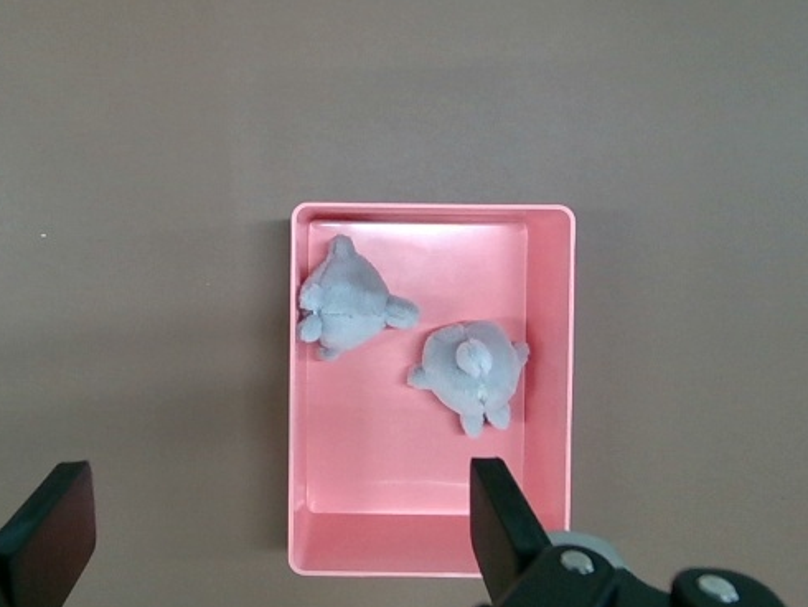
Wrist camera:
- tool tip to the grey plush toy seen at (347,302) along axis: 40 centimetres.
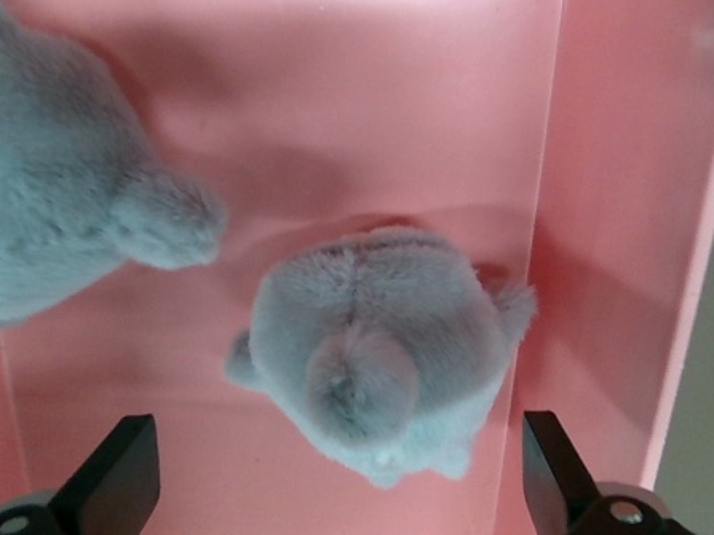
- tool tip to the pink bin seen at (484,37) along axis: 7 centimetres.
